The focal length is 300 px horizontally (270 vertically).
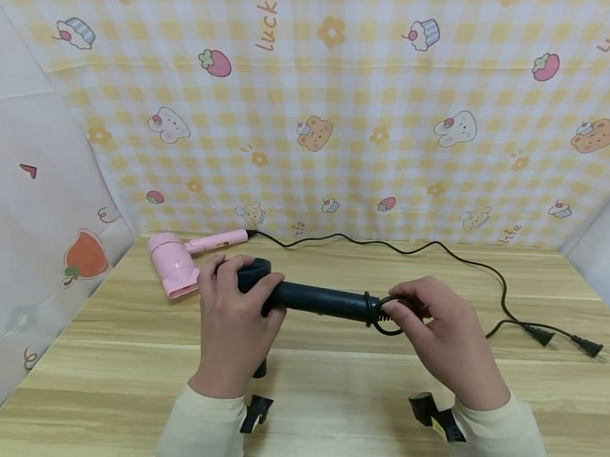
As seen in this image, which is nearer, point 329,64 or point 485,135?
point 329,64

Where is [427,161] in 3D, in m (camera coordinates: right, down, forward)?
(0.234, -0.143, 0.552)

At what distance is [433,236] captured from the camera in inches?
26.89

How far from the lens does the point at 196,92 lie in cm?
49.1

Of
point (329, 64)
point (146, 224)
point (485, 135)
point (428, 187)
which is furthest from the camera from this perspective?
point (146, 224)

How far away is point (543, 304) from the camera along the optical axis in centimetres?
55.3

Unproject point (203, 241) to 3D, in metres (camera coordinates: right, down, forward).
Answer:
(-0.214, 0.031, 0.643)

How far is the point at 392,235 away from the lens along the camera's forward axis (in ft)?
2.27

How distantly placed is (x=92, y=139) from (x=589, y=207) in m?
0.96

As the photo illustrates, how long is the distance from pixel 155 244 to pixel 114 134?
23.2 centimetres

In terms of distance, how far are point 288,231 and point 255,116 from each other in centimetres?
29.9

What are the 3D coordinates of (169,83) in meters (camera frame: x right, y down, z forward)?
(-0.214, -0.256, 0.482)

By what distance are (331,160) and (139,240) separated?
1.541ft

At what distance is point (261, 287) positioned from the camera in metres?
0.33

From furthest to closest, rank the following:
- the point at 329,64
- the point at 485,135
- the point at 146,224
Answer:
the point at 146,224, the point at 485,135, the point at 329,64

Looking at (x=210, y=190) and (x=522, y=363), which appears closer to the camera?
(x=522, y=363)

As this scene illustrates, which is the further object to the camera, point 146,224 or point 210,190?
point 146,224

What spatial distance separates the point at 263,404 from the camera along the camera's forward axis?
0.35 m

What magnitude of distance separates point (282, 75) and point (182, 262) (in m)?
0.41

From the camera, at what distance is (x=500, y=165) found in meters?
0.54

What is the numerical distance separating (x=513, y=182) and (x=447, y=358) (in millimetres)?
485

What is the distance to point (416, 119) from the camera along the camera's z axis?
1.629ft

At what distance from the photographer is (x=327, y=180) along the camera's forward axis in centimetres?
59.9
